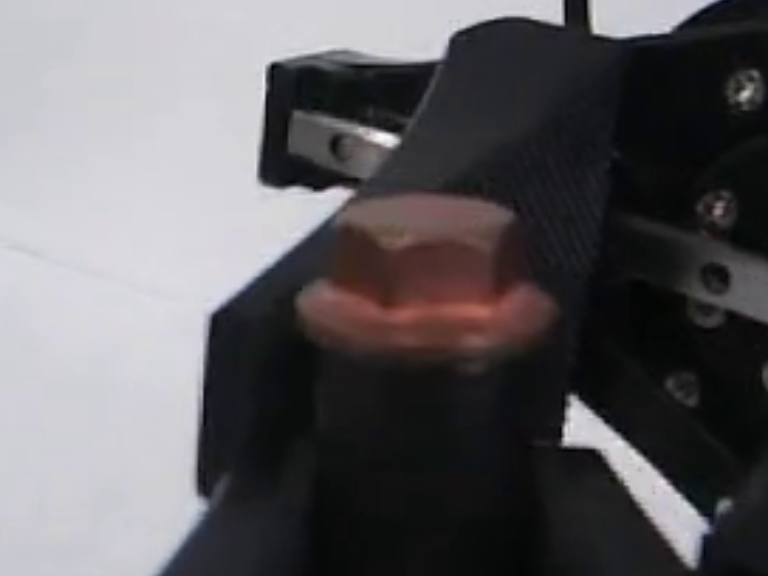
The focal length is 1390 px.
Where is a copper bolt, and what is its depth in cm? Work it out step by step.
Location: (424, 280)
Edges: (326, 278), (529, 278)
Span in pixels = 529 - 326 = 203 px
Real span ≈ 1.6 cm
Distance = focal length × real span / span in pixels = 1390 × 1.6 / 203 = 11.0 cm
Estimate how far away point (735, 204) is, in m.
0.191
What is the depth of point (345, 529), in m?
0.104
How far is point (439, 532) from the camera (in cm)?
10.2
